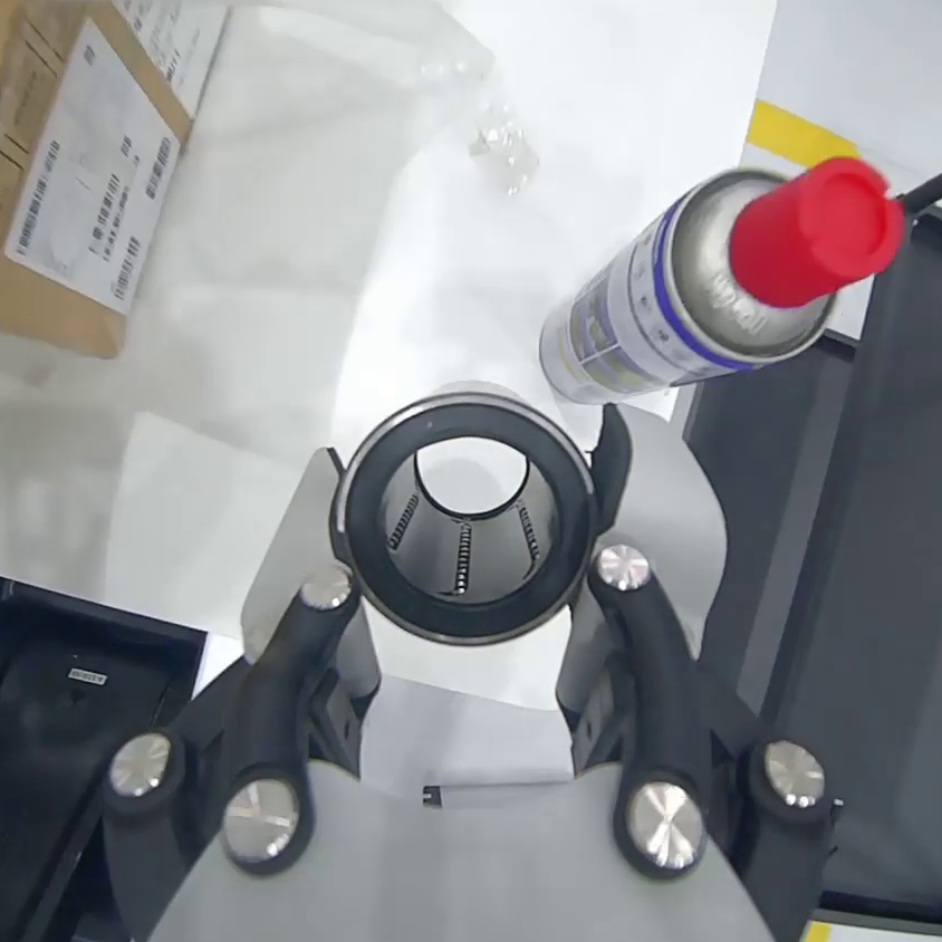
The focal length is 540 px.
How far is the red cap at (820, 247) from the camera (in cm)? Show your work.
Real size ≈ 3.1 cm
Opposite edges: (787, 181), (841, 289)
Size in pixels = √((841 − 787)² + (289 − 181)²) = 121 px
Distance from the camera = focal length × real size ÷ size in pixels = 540 × 3.1 ÷ 121 = 13.8 cm
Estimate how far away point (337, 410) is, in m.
0.31
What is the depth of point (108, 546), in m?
0.30
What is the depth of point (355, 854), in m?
0.06
